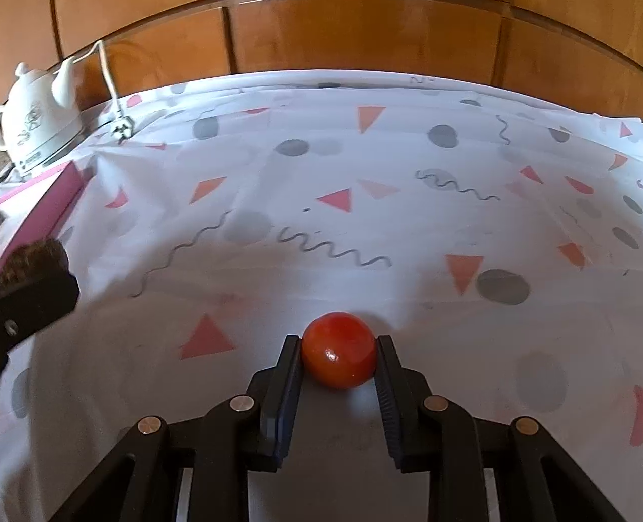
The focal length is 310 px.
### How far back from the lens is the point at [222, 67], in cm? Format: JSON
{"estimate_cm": 38.1}

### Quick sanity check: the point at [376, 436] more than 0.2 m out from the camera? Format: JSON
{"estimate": false}

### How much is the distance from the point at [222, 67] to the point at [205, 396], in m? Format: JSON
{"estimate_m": 0.448}

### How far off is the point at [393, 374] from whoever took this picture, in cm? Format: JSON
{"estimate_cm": 9.3}

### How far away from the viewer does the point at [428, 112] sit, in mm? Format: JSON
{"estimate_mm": 257}

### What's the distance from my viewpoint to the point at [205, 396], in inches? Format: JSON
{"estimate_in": 4.5}

